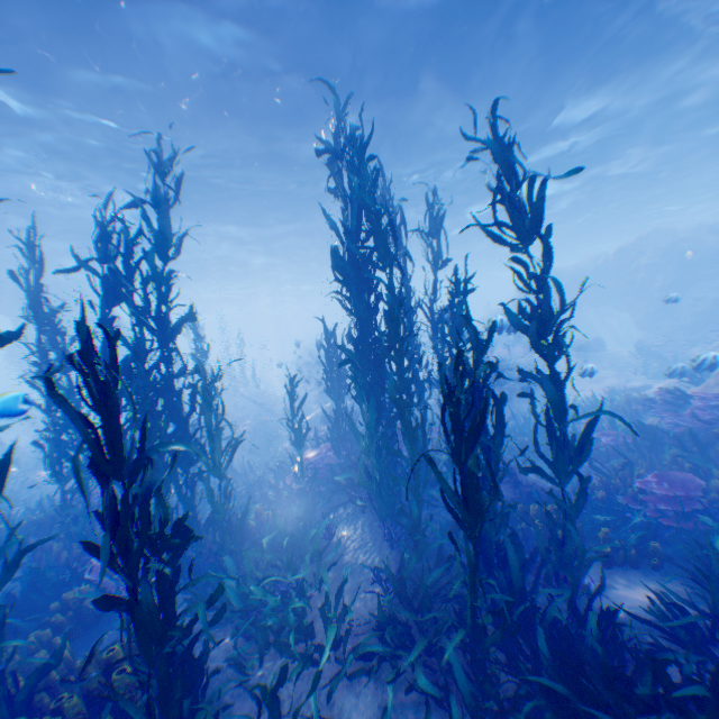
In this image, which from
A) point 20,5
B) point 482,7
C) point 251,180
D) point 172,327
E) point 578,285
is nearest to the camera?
point 172,327

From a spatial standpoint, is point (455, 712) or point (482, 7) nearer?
point (455, 712)

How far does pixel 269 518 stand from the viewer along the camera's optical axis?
817cm

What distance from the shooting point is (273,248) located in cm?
2838

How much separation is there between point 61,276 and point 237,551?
31.4m

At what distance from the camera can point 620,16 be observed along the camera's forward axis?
33.7ft

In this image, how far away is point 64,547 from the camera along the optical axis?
7668 mm

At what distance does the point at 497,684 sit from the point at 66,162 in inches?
774

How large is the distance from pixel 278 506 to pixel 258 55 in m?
12.2

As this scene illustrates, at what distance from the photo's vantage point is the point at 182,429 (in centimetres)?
670

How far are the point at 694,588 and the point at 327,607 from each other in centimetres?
514

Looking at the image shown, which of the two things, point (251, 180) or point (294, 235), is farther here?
point (294, 235)

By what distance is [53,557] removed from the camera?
725 cm

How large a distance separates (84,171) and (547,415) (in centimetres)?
1878

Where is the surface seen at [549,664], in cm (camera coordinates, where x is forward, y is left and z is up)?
(354, -187, -300)

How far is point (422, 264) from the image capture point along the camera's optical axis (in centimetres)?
4172

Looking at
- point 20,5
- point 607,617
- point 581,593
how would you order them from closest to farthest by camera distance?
point 607,617, point 581,593, point 20,5

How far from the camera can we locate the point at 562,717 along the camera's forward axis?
360 centimetres

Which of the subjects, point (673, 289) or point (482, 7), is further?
point (673, 289)

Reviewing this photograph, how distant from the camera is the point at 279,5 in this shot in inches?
342

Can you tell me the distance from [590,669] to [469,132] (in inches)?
685

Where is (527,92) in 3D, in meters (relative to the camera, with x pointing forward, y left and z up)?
(13.12, -6.13, 9.74)

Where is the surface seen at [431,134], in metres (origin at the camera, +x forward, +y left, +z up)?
(15.05, -3.03, 9.43)
